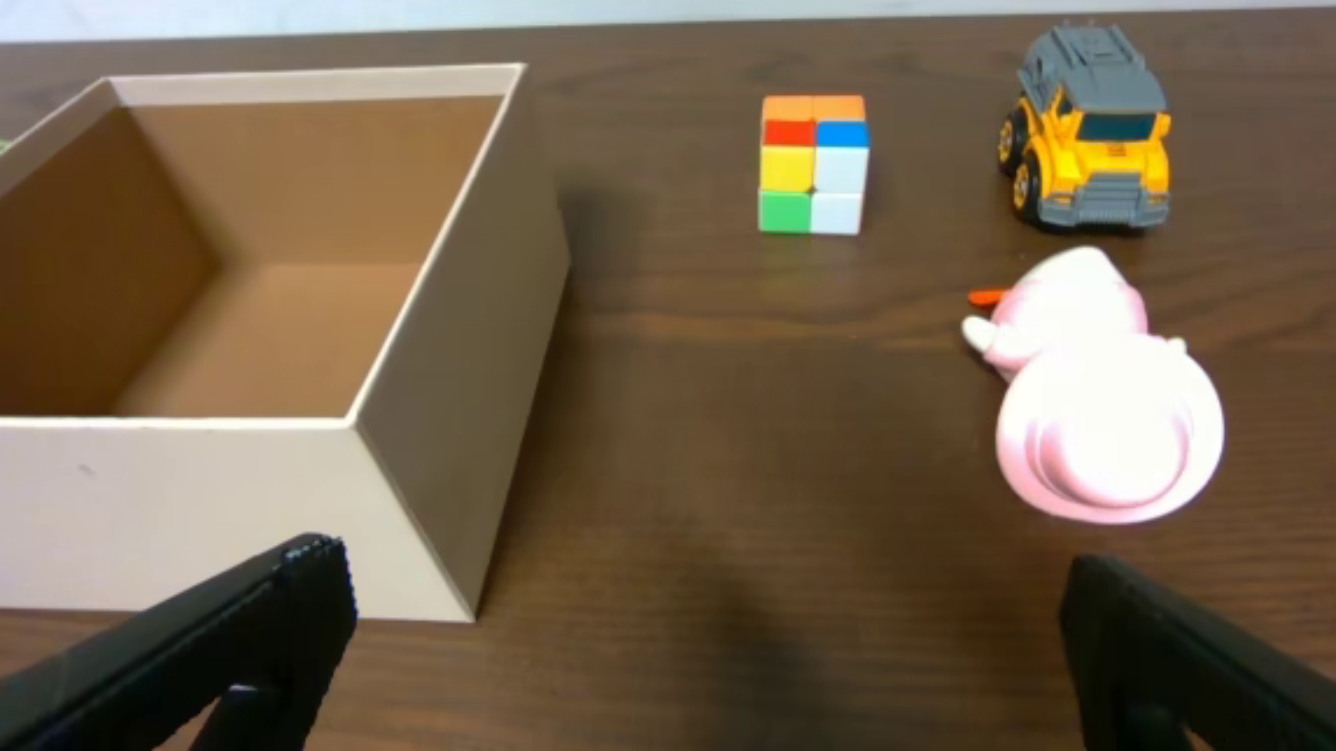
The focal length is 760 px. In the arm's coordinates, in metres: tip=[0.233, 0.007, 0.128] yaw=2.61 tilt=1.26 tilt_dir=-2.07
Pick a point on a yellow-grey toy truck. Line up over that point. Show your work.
Yellow-grey toy truck: at (1092, 127)
Where the gripper would land: below the picture
Gap right in the picture ~ 0.163 m
Gap up in the picture ~ 0.261 m
Picture right, in the arm's axes = (cos(yaw), sin(yaw)) = (cos(2.61), sin(2.61)) = (-0.862, 0.507)
Picture up, in the arm's axes = (-sin(yaw), cos(yaw)) = (-0.507, -0.862)
Move = gap right * picture right + gap up * picture up = 0.163 * (-0.862, 0.507) + 0.261 * (-0.507, -0.862) = (-0.273, -0.142) m
Target = tip + move = (0.233, 0.007) + (-0.273, -0.142) = (-0.040, -0.135) m
Length of the move = sqrt((-0.273)**2 + (-0.142)**2) = 0.308 m
Lined up before moving (within 0.02 m)? 0.308 >= 0.02, so no
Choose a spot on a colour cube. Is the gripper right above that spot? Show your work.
Colour cube: at (812, 162)
Where the gripper would land: below the picture
Gap right in the picture ~ 0.040 m
Gap up in the picture ~ 0.261 m
Picture right, in the arm's axes = (cos(yaw), sin(yaw)) = (cos(2.61), sin(2.61)) = (-0.862, 0.507)
Picture up, in the arm's axes = (-sin(yaw), cos(yaw)) = (-0.507, -0.862)
Move = gap right * picture right + gap up * picture up = 0.040 * (-0.862, 0.507) + 0.261 * (-0.507, -0.862) = (-0.167, -0.205) m
Target = tip + move = (0.233, 0.007) + (-0.167, -0.205) = (0.066, -0.198) m
Length of the move = sqrt((-0.167)**2 + (-0.205)**2) = 0.264 m
Lined up (within 0.02 m)? 0.264 >= 0.02, so no
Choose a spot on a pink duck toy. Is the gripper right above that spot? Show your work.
Pink duck toy: at (1104, 388)
Where the gripper would land: below the picture
Gap right in the picture ~ 0.113 m
Gap up in the picture ~ 0.110 m
Picture right, in the arm's axes = (cos(yaw), sin(yaw)) = (cos(2.61), sin(2.61)) = (-0.862, 0.507)
Picture up, in the arm's axes = (-sin(yaw), cos(yaw)) = (-0.507, -0.862)
Move = gap right * picture right + gap up * picture up = 0.113 * (-0.862, 0.507) + 0.110 * (-0.507, -0.862) = (-0.153, -0.038) m
Target = tip + move = (0.233, 0.007) + (-0.153, -0.038) = (0.080, -0.031) m
Length of the move = sqrt((-0.153)**2 + (-0.038)**2) = 0.158 m
Lined up (within 0.02 m)? 0.158 >= 0.02, so no
